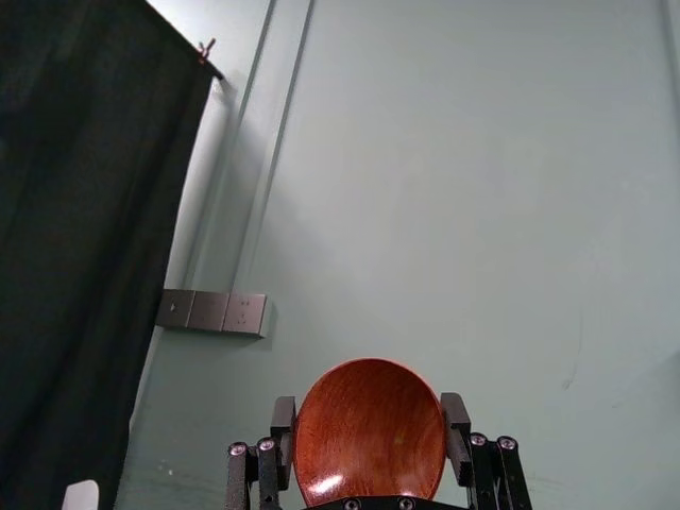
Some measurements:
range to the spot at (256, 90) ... 46 inches
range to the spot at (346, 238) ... 37 inches
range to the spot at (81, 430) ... 32 inches
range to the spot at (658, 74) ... 35 inches
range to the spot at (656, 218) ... 31 inches
